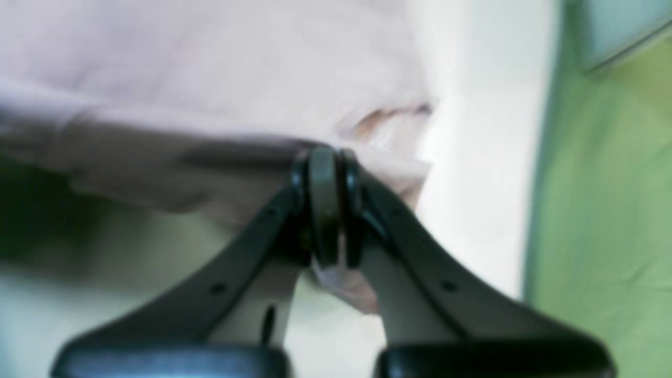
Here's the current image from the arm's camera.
Along the viewing direction, how far away is the spot at pixel (38, 208)? Round it. Tell me briefly.
Depth: 0.21 m.
Determine whether the spot at pixel (55, 333) is positioned at a distance of less than 0.09 m from the camera. (yes/no)
No.
what depth is the spot at pixel (226, 294) at
Round it. Answer in a sentence.
The spot at pixel (226, 294) sits about 0.06 m away.
